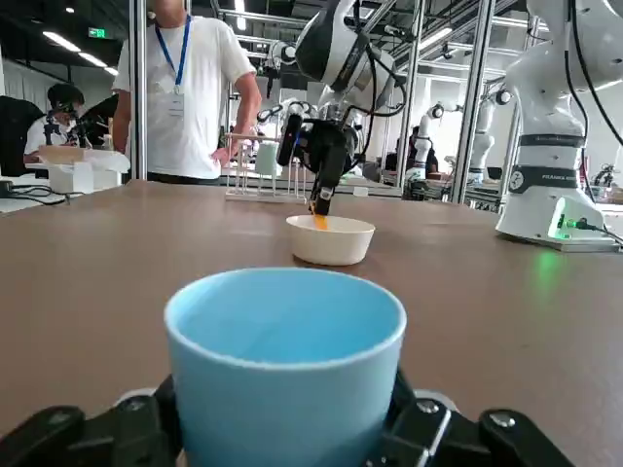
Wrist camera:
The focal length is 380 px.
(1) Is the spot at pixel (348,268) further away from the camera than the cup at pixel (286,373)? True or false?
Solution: true
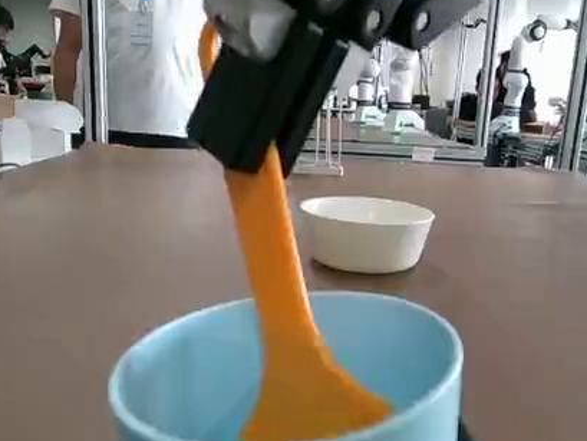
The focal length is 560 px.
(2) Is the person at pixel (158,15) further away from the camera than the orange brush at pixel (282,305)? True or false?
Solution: true
